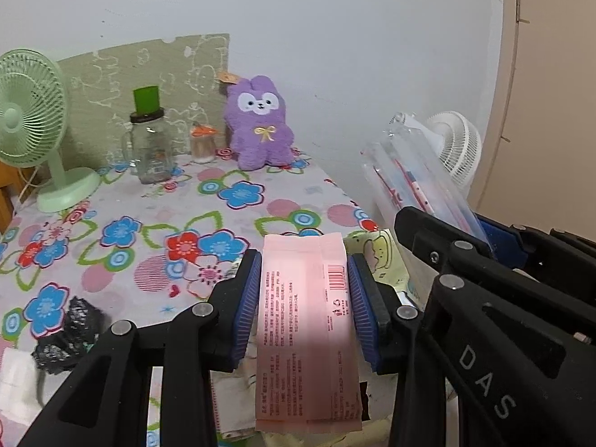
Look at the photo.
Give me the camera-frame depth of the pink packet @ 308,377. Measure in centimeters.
8.5

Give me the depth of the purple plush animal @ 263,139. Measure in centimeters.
54.9

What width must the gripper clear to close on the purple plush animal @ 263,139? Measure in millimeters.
119

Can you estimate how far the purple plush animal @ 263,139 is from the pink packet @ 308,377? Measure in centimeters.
50.0

